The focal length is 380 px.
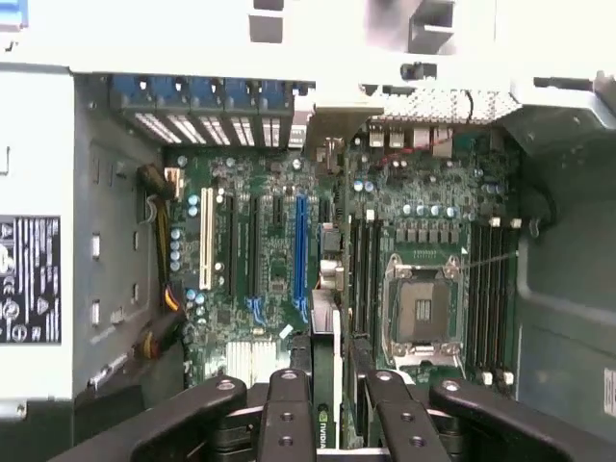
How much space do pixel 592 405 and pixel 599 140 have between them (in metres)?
0.19

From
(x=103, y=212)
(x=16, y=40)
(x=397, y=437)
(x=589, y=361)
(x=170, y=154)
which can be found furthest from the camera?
(x=170, y=154)

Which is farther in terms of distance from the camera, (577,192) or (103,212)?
(577,192)

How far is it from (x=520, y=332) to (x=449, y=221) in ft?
0.41

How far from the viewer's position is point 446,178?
352 millimetres

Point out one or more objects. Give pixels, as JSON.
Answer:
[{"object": "gpu", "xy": [326, 419]}]

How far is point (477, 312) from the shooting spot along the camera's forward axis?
1.171 ft

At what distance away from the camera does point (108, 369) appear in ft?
0.75

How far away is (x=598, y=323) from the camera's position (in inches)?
10.63

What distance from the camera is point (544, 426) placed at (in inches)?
3.19

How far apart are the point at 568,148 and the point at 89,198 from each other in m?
0.32

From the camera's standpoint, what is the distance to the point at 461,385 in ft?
0.33

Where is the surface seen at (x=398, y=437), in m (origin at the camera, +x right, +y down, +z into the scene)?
(0.019, 0.041, 0.077)

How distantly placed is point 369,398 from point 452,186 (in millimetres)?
293

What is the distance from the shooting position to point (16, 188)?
18.5 cm

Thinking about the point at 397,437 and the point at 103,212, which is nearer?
the point at 397,437

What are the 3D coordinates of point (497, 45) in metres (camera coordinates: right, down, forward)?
(0.189, -0.189, 0.373)

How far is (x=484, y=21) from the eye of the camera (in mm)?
372
